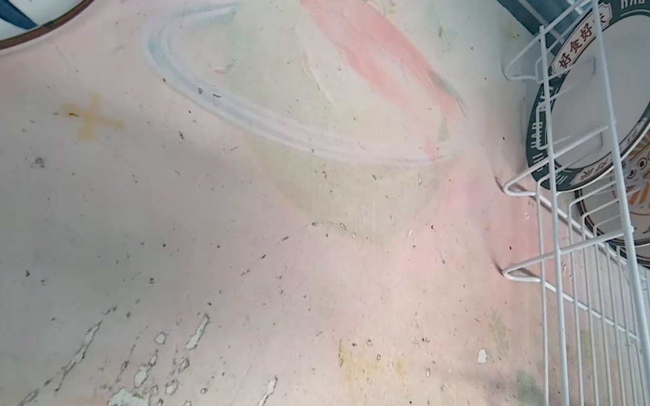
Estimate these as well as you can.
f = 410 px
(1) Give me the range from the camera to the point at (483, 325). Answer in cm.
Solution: 31.4 centimeters
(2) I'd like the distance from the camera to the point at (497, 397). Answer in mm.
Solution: 299 millimeters
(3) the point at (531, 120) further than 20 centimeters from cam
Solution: yes
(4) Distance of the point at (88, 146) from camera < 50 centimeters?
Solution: yes
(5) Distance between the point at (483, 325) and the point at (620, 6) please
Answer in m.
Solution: 0.299 meters
